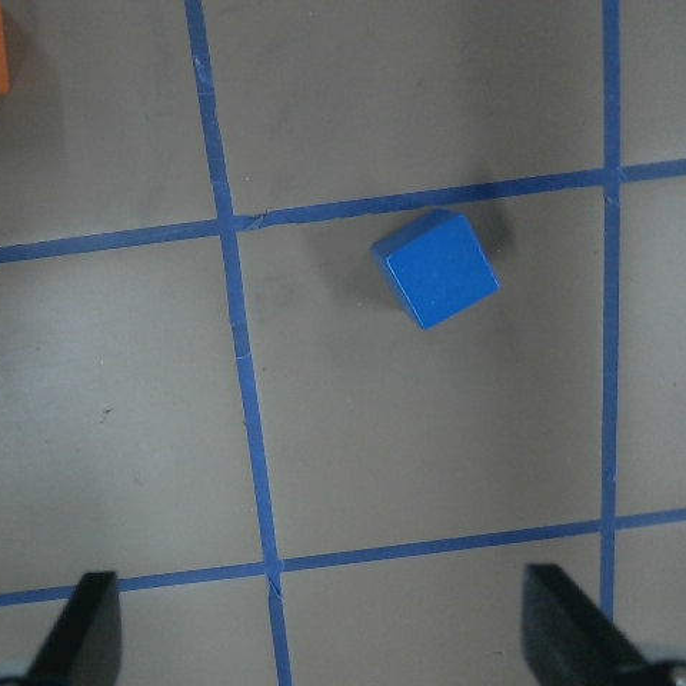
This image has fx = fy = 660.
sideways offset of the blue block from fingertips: 7.8 centimeters right.
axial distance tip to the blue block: 21.4 centimeters.
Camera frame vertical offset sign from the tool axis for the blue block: Up.
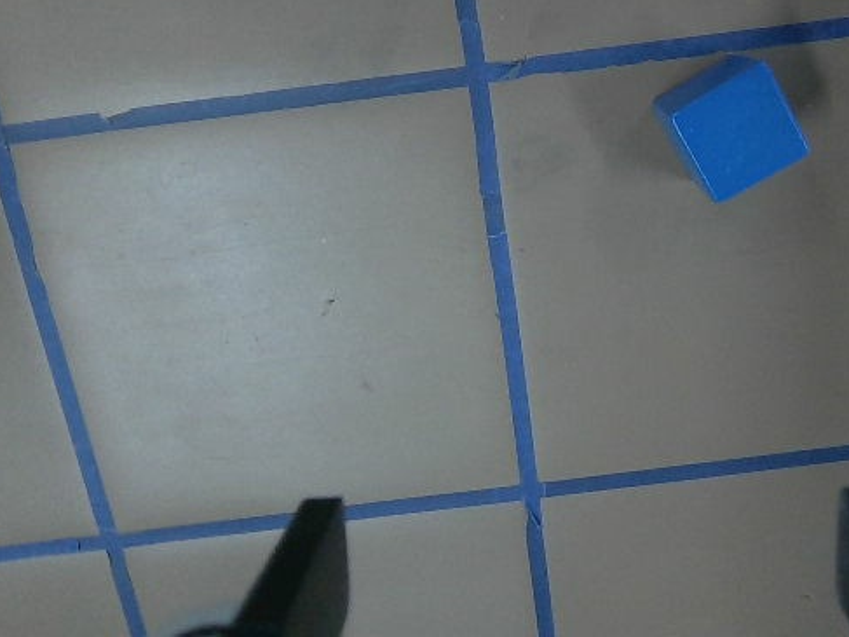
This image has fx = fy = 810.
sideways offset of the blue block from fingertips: 7.8 centimeters right.
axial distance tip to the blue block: 21.4 centimeters.
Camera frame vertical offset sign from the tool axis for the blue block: Up.
